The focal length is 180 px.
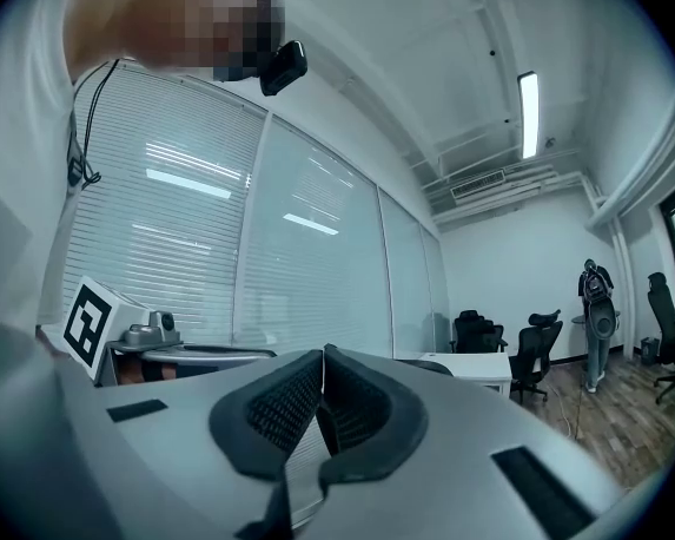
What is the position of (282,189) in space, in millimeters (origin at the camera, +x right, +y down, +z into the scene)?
(-281, -412, 829)

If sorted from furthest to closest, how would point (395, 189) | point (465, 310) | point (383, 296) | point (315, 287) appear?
point (465, 310) > point (395, 189) > point (383, 296) > point (315, 287)

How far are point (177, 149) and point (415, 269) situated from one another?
7.018ft

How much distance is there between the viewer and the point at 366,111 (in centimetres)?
186.2

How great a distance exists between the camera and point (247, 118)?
727 millimetres

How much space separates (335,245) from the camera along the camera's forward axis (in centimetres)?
103.4

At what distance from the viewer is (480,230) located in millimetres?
2771

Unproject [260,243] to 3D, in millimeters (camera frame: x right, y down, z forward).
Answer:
(-323, -111, 705)

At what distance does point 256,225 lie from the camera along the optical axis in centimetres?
70.2

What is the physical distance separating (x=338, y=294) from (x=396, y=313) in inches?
26.57

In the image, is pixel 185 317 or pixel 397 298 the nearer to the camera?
pixel 185 317

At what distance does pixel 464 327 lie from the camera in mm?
2476

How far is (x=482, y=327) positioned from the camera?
2.07 m

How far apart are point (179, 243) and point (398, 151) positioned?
121.07 inches

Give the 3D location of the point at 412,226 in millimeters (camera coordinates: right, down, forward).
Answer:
(963, -540, 2141)

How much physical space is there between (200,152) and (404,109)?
7.836 feet

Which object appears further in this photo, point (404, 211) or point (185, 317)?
point (404, 211)

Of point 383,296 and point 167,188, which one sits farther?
point 383,296

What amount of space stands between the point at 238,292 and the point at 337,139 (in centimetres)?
144.6

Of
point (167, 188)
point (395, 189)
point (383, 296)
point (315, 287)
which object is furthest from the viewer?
point (395, 189)

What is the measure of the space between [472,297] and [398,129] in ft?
9.79

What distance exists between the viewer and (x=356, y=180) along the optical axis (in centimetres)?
136.6

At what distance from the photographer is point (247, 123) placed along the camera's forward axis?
0.73 metres
